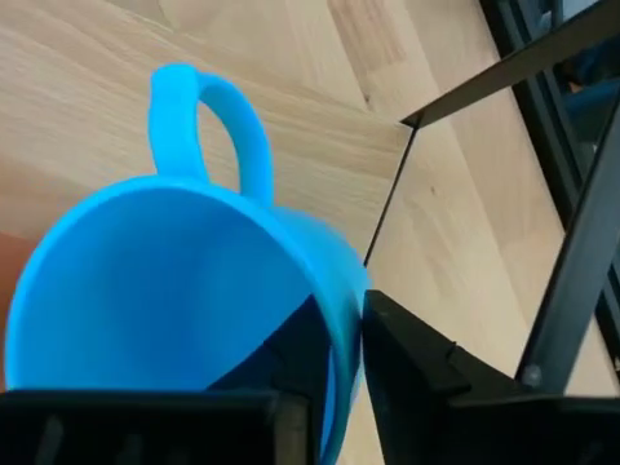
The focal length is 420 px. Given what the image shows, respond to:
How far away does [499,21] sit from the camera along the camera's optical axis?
0.855ft

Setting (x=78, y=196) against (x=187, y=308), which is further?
(x=78, y=196)

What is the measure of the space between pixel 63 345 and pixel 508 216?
25.3cm

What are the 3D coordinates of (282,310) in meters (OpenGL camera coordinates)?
(-0.010, -0.027, -0.145)

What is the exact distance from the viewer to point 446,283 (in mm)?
264

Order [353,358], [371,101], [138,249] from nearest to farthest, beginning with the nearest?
[353,358] → [138,249] → [371,101]

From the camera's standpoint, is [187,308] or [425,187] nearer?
[187,308]

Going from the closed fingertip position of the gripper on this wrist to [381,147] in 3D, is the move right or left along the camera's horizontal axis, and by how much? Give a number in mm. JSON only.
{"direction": "right", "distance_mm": 27}

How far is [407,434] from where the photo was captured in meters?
0.07

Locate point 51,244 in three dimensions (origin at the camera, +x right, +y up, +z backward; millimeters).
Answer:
(-63, -3, -100)

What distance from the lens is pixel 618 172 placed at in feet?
0.32

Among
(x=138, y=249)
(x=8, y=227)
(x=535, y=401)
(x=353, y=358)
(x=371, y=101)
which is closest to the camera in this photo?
(x=535, y=401)

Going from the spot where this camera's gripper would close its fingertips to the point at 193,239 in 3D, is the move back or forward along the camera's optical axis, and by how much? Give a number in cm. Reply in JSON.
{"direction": "forward", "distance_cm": 2.5}

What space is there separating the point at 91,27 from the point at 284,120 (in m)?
0.10

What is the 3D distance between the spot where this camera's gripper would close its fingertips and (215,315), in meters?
0.06

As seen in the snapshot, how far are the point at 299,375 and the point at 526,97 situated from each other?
0.27m

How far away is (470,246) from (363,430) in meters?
0.13

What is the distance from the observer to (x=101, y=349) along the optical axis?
0.394 feet

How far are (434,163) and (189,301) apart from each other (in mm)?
181

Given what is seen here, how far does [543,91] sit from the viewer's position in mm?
264

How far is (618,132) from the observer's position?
0.10 meters

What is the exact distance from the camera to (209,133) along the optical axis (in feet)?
0.68

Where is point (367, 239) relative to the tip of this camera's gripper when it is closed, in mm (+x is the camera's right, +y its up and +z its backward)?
(20, 17, -106)

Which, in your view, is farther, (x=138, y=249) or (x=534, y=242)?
(x=534, y=242)

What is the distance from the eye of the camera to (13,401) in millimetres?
34

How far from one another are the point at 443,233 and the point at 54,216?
0.22 m

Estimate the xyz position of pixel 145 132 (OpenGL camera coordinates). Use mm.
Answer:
(-81, 49, -204)
